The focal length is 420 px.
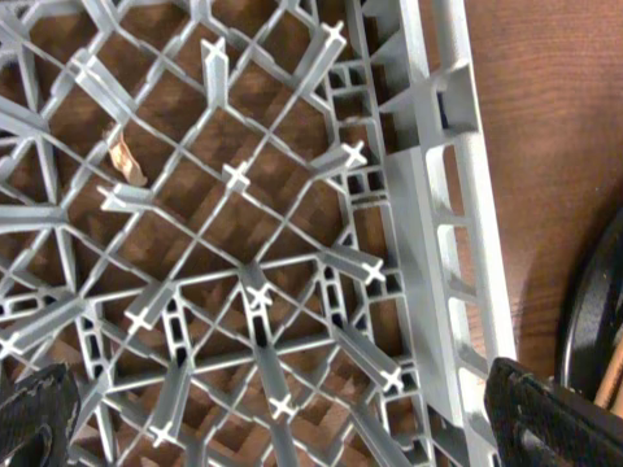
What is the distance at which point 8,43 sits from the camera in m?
0.226

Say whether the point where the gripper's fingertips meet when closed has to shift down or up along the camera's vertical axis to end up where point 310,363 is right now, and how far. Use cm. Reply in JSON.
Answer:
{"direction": "down", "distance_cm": 5.2}

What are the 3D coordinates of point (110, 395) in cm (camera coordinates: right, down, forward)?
(-12.2, 9.8, 24.8)

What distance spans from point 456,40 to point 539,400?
0.162 m

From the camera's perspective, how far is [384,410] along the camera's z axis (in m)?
0.281

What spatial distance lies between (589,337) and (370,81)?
0.247m

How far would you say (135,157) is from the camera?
0.254 meters

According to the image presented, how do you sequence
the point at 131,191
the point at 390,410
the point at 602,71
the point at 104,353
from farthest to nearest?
1. the point at 602,71
2. the point at 390,410
3. the point at 104,353
4. the point at 131,191

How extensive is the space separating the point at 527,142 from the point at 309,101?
0.163 m

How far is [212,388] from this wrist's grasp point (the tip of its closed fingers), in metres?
0.187

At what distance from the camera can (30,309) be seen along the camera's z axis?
23.8 cm

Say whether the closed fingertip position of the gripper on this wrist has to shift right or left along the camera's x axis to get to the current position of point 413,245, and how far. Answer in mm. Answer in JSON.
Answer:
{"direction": "right", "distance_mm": 68}

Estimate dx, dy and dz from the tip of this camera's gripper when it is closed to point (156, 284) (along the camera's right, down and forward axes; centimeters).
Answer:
(-8.6, -0.3, 15.2)

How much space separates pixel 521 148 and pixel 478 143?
5.60 inches

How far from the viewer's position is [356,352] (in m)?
0.238

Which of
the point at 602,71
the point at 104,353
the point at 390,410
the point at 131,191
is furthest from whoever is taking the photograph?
the point at 602,71

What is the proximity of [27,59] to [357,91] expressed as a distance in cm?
19.7

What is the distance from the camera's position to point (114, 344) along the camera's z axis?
0.830 feet

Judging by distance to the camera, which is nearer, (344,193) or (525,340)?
(344,193)

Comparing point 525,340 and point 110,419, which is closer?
point 110,419

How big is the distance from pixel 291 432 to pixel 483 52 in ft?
0.966

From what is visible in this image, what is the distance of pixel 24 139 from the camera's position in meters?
0.230

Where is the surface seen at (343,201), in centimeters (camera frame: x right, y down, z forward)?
(2.0, -2.0, 27.3)

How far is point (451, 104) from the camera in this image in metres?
0.202

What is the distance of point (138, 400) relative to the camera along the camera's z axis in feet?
0.848

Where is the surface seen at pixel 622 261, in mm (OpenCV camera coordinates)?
(228, 21, 322)

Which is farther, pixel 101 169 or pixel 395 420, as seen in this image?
pixel 395 420
